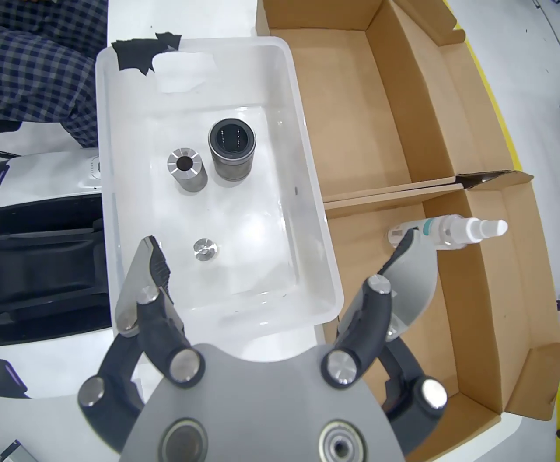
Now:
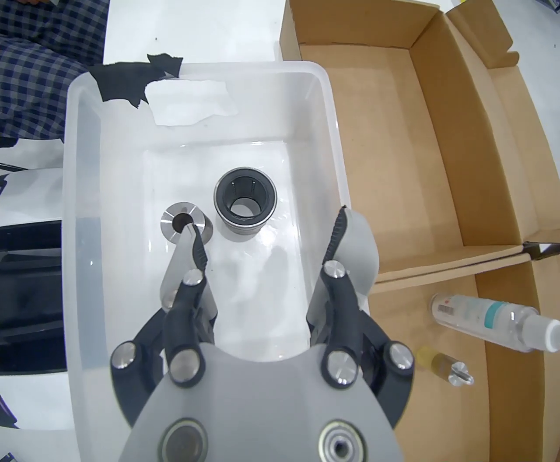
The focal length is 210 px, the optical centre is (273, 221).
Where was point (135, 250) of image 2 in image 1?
[145, 195]
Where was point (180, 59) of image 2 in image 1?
[179, 36]
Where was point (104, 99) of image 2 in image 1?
[120, 68]
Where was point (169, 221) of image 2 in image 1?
[173, 163]
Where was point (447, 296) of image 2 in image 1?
[399, 223]
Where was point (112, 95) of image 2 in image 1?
[127, 65]
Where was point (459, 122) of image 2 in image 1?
[404, 87]
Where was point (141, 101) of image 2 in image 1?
[149, 70]
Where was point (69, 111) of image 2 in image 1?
[98, 78]
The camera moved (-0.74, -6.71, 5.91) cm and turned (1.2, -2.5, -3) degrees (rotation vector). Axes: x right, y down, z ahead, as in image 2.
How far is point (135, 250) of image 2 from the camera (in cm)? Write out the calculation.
In image 1: (145, 195)
Lens distortion: small
Corrected for the turn = (145, 195) rotated by (-1.2, 2.5, 3) degrees = (159, 194)
Disparity in y = 194 − 250 = -56 px
Pixels from centre = 194 − 221 = -27 px
Depth = (focal length × move down − pixels from centre × move ahead) / disparity = (210 × (-6.71) − (-27) × 5.91) / (-56) = (-1409.1 − (-159.57)) / (-56) = -1249.53 / (-56) = 22.3 cm
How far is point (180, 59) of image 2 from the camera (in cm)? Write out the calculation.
In image 1: (179, 36)
Lens distortion: too large to triangulate
Estimated depth ≈ 14.5 cm
